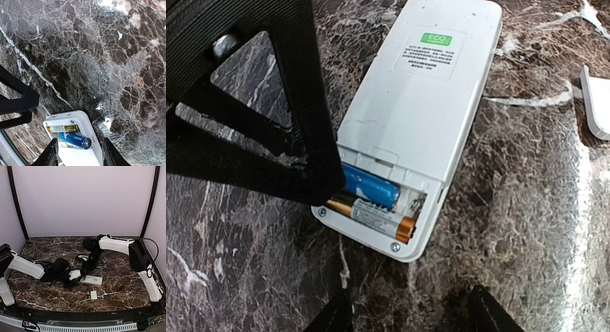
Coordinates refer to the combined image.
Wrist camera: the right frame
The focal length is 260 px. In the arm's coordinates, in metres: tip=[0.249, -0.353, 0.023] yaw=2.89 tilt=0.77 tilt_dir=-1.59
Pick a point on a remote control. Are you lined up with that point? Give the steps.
Remote control: at (419, 121)
Where the gripper would land, going straight down: (418, 294)
Offset right in the image ≈ 0.006 m
Offset up in the image ≈ 0.071 m
Image right, in the arm's axes = (cos(yaw), sin(yaw)) = (cos(2.89), sin(2.89)) = (-0.969, 0.249)
Image up, in the arm's axes = (-sin(yaw), cos(yaw)) = (-0.249, -0.969)
Move = offset right · image right + offset up · image up = 0.006 · (-0.969, 0.249) + 0.071 · (-0.249, -0.969) = (-0.023, -0.067) m
Target = tip + move = (0.249, -0.353) + (-0.023, -0.067) = (0.226, -0.420) m
Length of the move = √((-0.023)² + (-0.067)²) = 0.071 m
Lined up (within 0.02 m)? 0.071 ≥ 0.02, so no
